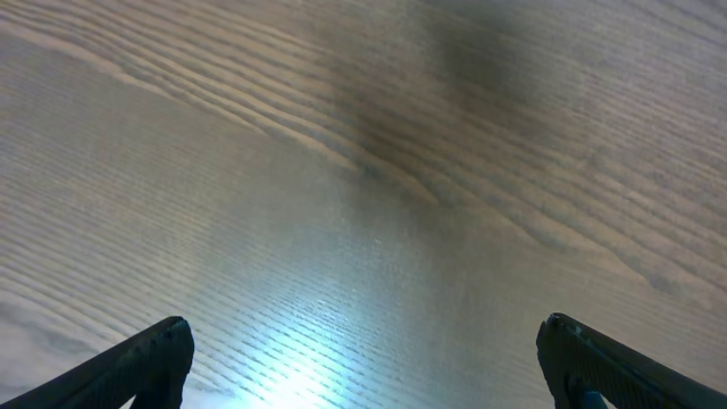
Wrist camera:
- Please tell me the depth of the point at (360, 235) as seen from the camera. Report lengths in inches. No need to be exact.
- 11 in
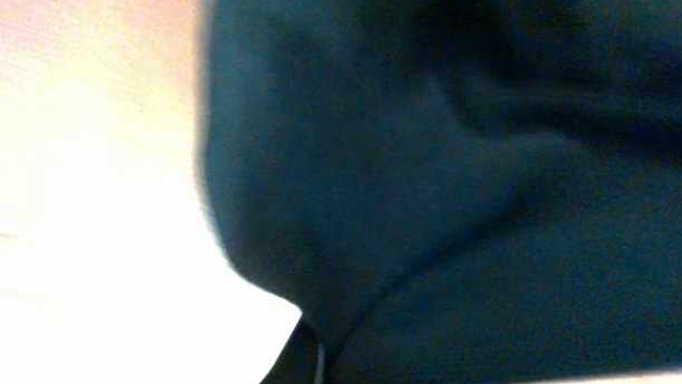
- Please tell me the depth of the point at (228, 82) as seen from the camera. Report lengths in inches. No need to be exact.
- 9 in
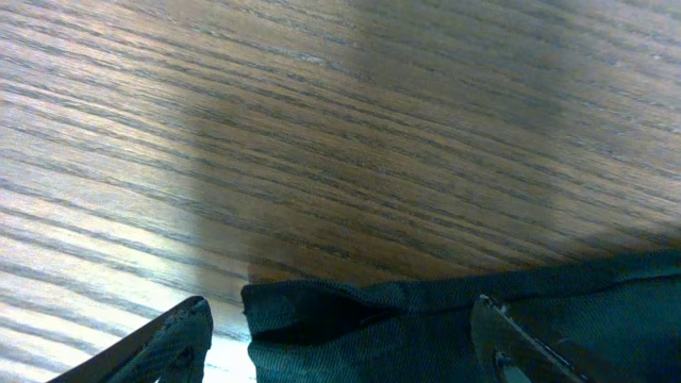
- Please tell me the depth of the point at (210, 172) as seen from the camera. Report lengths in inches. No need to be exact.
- 4 in
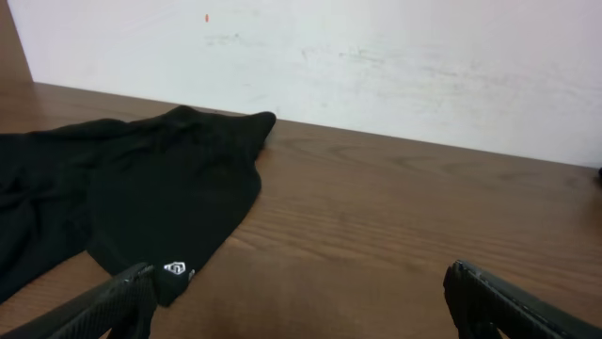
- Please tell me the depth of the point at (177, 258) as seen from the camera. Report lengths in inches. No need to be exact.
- 11 in
